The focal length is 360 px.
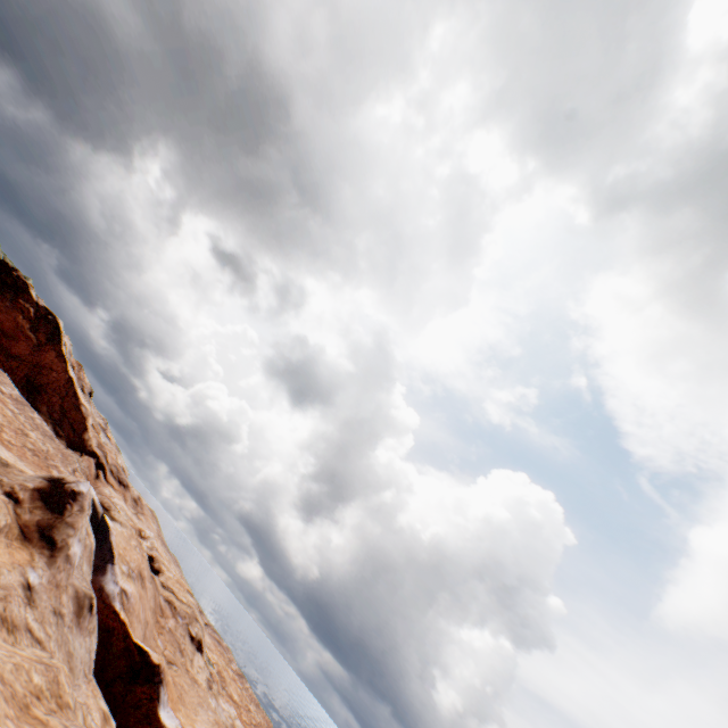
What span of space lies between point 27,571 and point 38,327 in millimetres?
38517

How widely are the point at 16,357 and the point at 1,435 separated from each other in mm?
22615

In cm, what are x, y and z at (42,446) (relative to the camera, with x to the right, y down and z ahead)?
(-2367, 607, 2681)

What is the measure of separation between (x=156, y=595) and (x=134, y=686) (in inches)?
410

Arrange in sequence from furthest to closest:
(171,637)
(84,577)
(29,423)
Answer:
1. (171,637)
2. (29,423)
3. (84,577)

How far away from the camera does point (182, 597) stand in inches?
1452

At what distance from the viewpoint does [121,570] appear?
26078mm

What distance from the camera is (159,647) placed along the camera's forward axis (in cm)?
2908

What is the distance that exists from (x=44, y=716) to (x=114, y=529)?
64.9ft

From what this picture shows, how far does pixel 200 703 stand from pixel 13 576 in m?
22.3

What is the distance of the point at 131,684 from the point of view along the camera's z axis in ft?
72.5

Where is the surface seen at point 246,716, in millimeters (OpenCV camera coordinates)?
(-14858, 44430, 45938)

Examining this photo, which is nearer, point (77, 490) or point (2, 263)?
point (77, 490)

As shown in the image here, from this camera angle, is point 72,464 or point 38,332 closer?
point 72,464

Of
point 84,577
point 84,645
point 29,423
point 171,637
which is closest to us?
point 84,645

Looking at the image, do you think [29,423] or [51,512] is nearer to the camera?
[51,512]

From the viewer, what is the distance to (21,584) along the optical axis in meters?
15.0

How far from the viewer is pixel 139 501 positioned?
53.5 meters

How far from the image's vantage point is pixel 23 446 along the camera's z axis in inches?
970

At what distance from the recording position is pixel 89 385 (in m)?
60.2

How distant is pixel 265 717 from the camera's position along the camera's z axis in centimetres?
5025

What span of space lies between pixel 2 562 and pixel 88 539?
9.17 m

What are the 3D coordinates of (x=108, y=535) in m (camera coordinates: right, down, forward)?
(-18.94, 12.70, 27.00)
